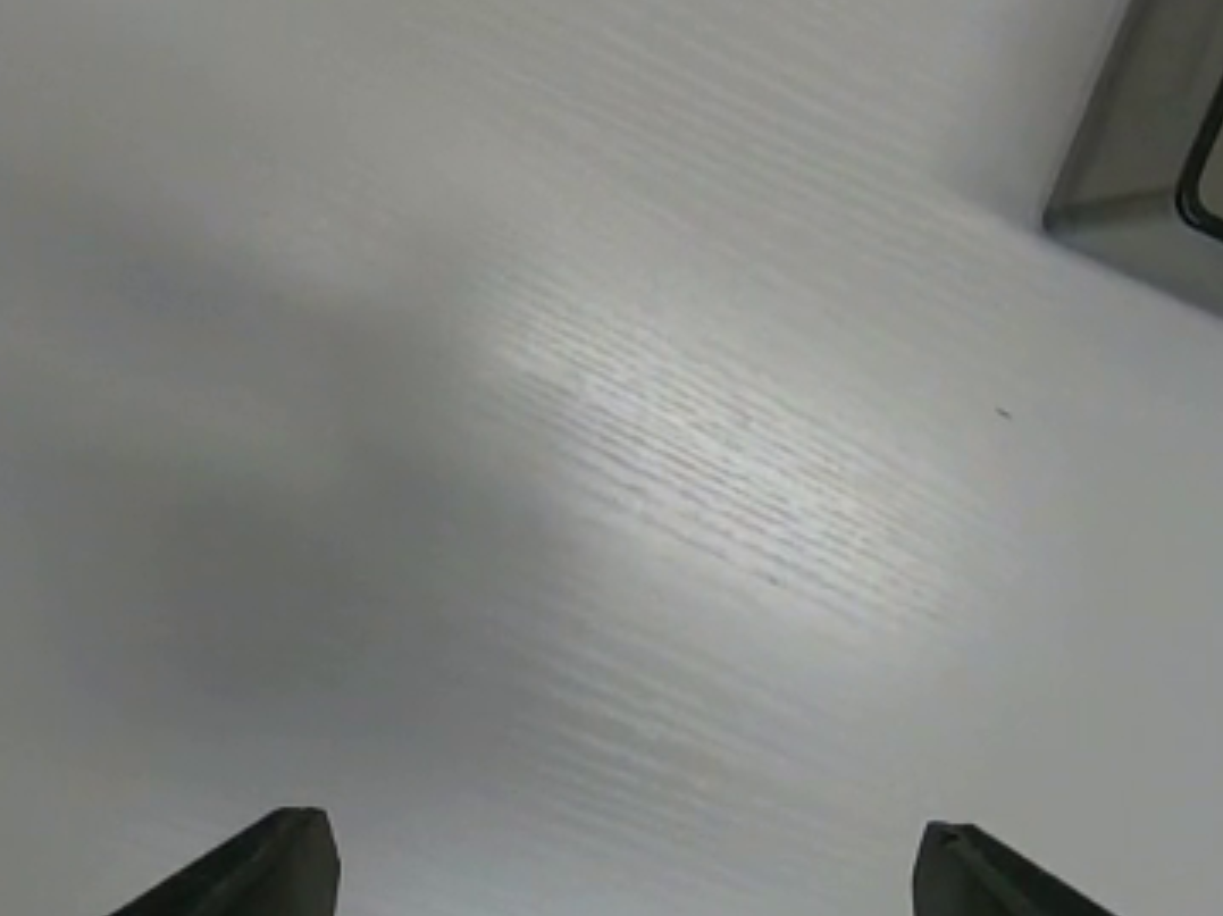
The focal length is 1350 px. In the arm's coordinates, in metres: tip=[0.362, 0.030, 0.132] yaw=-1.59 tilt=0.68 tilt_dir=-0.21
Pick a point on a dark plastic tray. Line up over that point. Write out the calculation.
Dark plastic tray: at (1142, 66)
Where the gripper would land: (515, 632)
Error right in the image ≈ 0.129 m
Error up in the image ≈ 0.116 m
Image right, in the arm's axes = (cos(yaw), sin(yaw)) = (cos(-1.59), sin(-1.59)) = (-0.019, -1.000)
Image up, in the arm's axes = (-sin(yaw), cos(yaw)) = (1.000, -0.019)
Move = error right × image right + error up × image up = 0.129 × (-0.019, -1.000) + 0.116 × (1.000, -0.019) = (0.114, -0.131) m
Target = tip + move = (0.362, 0.030) + (0.114, -0.131) = (0.476, -0.101) m
Distance to move = √(0.114² + (-0.131)²) = 0.174 m
Lined up before moving (within 0.02 m)? 0.174 ≥ 0.02, so no
